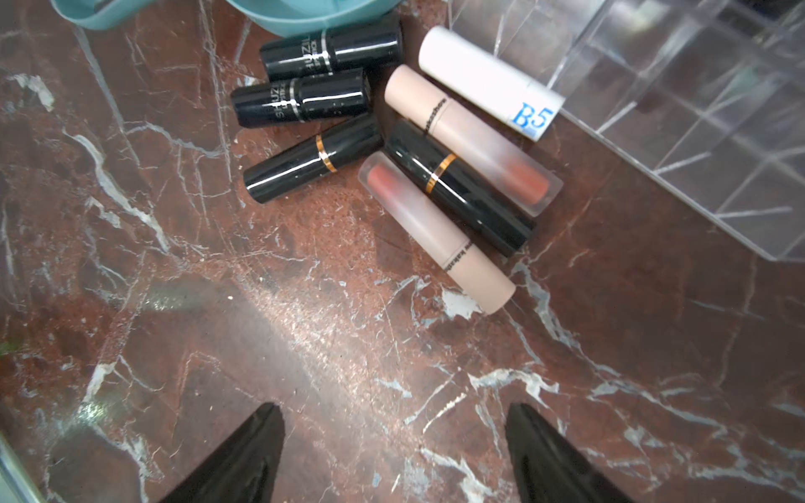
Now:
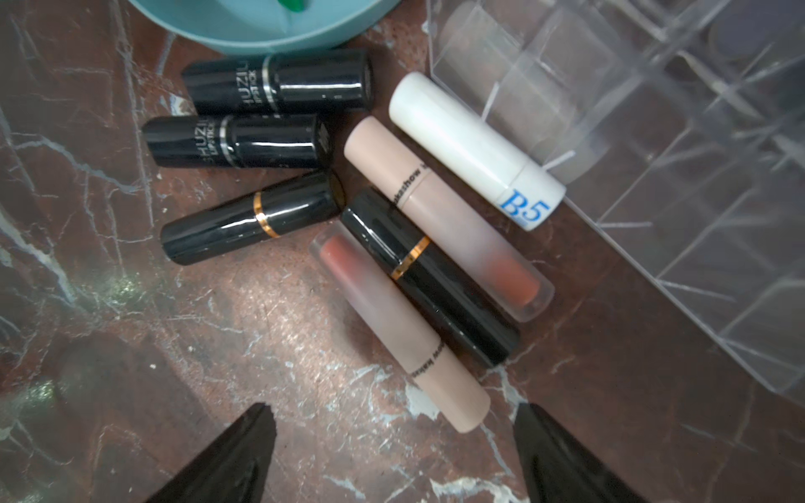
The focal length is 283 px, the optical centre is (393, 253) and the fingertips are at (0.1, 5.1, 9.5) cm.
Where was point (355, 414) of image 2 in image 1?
[399, 321]
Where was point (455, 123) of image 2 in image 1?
[471, 59]
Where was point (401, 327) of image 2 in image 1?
[436, 229]
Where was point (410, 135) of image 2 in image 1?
[436, 78]
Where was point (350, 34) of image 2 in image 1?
[384, 8]
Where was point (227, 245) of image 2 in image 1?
[295, 181]
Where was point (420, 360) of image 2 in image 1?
[453, 253]
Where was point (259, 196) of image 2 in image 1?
[320, 136]
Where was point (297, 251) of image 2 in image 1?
[347, 187]
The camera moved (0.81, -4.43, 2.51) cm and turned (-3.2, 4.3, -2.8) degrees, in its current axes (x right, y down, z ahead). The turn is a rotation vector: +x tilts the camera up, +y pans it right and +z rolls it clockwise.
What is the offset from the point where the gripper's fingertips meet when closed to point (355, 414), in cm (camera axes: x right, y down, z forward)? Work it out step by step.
Match in image 1: (399, 321)
Lens distortion: small
Corrected for the turn = (399, 321) rotated by (3.2, -4.3, 2.8) degrees = (375, 304)
Shift in y = 304 - 414 = -110 px
Pixels from centre = 304 - 253 = 51 px
Depth = (focal length · move down - pixels from centre · move ahead) / shift = (283 · (-4.43) - 51 · 2.51) / (-110) = (-1253.69 - 128.01) / (-110) = -1381.7 / (-110) = 12.6 cm
Right of the camera ≈ -1.7 cm
Down from the camera ≈ 6.7 cm
Offset = (right, down, depth) - fingertips = (-1.7, 6.7, 12.6) - (0.1, 5.1, 9.5) = (-1.8, 1.6, 3.1) cm
Is that point where the fingertips would close? no
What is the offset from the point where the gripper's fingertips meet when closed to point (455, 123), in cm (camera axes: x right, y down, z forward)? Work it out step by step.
Match in image 1: (471, 59)
Lens distortion: small, but non-square pixels can throw off triangulation
Estimated depth ≈ 10.0 cm
Right of the camera ≈ 2.2 cm
Down from the camera ≈ -4.3 cm
Offset = (right, down, depth) - fingertips = (2.2, -4.3, 10.0) - (0.1, 5.1, 9.5) = (2.1, -9.4, 0.5) cm
Is that point where the fingertips would close? no
